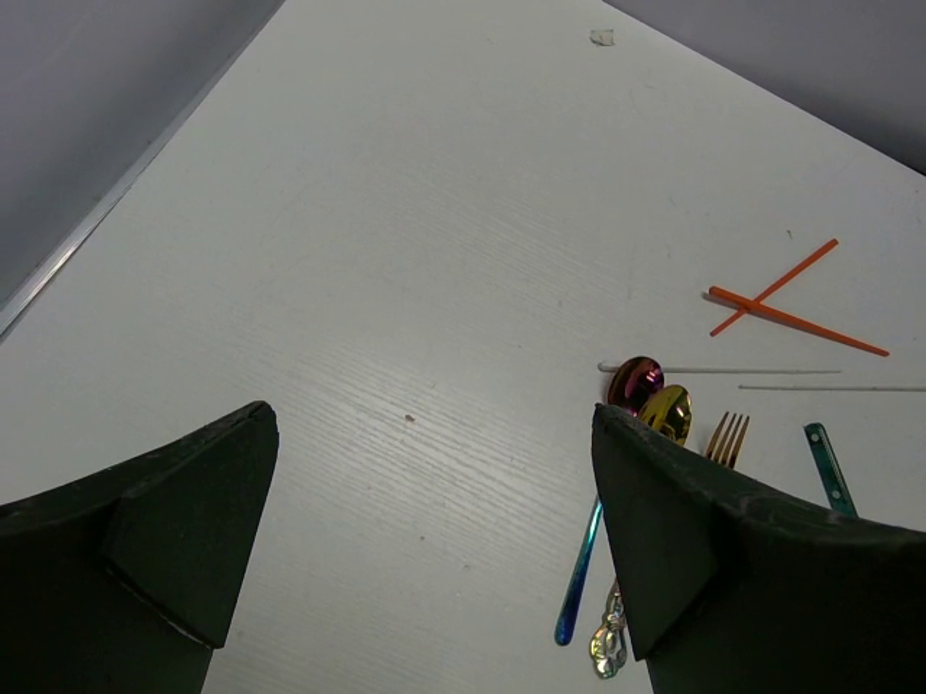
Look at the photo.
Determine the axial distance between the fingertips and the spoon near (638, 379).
16.7 centimeters
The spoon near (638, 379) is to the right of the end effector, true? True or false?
true
